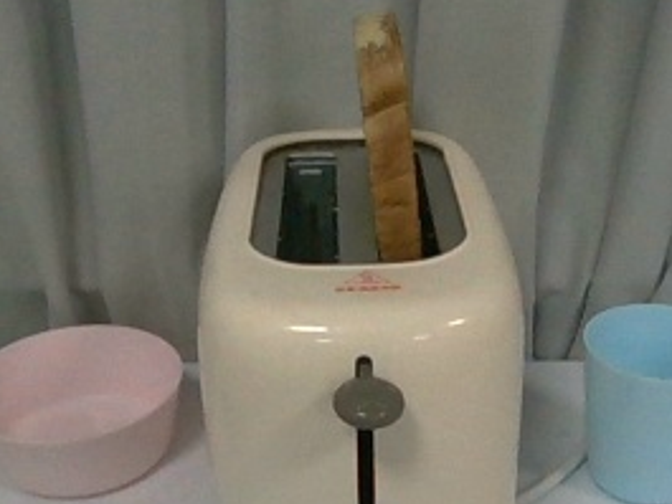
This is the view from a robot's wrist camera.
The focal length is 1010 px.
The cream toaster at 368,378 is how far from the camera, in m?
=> Around 0.347 meters.
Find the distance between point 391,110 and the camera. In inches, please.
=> Around 16.3 inches.
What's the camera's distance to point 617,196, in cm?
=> Around 56.2 centimeters.
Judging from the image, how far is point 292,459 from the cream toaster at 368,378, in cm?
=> Around 5.1 centimeters.
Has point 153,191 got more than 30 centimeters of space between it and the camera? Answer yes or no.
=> Yes.
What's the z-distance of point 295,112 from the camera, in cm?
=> Around 53.7 centimeters.
